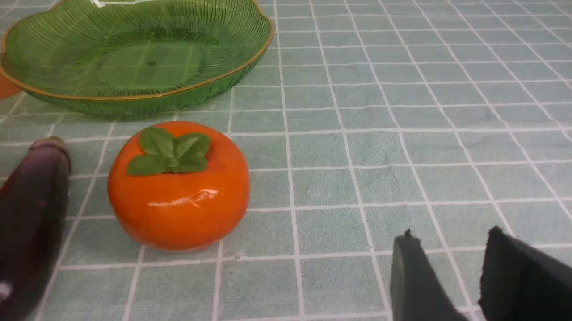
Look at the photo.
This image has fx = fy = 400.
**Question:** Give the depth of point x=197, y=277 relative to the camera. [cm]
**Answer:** about 24.5 cm

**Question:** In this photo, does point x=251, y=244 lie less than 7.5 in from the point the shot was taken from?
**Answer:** no

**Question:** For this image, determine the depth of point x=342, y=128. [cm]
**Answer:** about 35.2 cm

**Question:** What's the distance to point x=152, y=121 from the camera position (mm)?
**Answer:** about 350 mm

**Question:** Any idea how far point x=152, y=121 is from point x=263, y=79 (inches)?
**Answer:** about 4.6 in

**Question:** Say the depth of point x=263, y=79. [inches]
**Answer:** about 16.0 in

